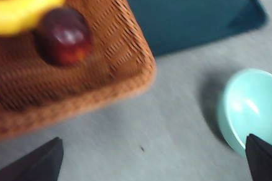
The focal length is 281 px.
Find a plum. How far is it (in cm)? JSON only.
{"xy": [64, 36], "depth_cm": 28.7}
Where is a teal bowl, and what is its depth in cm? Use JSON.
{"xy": [263, 112], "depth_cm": 42.0}
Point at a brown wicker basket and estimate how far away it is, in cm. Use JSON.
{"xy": [110, 51], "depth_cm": 35.0}
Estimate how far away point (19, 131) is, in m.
0.25
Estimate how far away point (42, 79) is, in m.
0.32
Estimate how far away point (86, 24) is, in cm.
30.3
